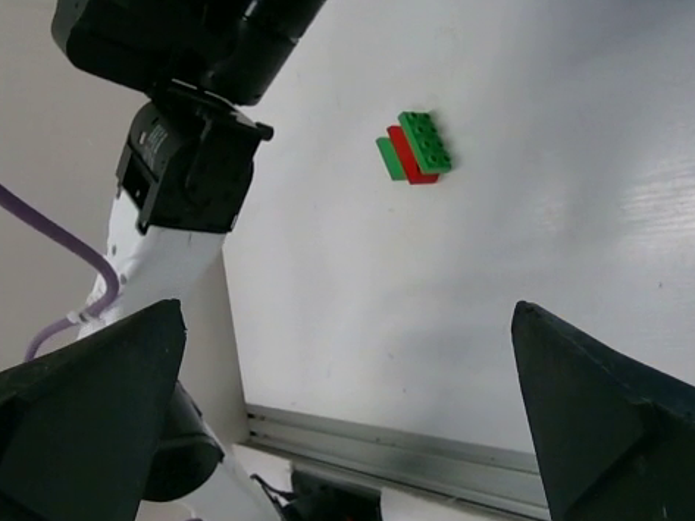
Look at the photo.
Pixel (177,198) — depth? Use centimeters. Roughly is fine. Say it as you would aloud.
Thirty-three centimetres.

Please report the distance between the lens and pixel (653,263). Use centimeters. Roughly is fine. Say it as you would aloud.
Thirty-nine centimetres.

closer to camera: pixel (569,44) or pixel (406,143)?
Pixel (569,44).

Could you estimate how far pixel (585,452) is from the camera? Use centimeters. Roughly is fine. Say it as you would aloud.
Ten centimetres.

